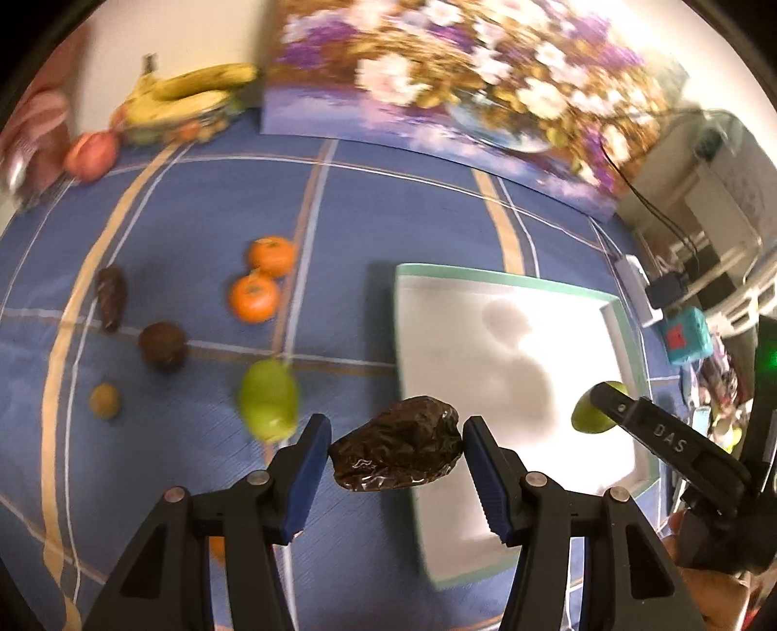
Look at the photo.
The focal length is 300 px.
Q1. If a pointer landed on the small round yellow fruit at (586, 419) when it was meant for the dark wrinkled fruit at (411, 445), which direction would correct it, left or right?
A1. left

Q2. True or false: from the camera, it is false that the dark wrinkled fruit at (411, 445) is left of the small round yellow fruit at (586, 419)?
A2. false

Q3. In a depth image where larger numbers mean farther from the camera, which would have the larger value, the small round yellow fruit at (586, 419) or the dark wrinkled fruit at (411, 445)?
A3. the small round yellow fruit

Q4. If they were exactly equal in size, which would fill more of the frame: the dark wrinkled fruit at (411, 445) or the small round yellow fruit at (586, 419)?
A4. the dark wrinkled fruit

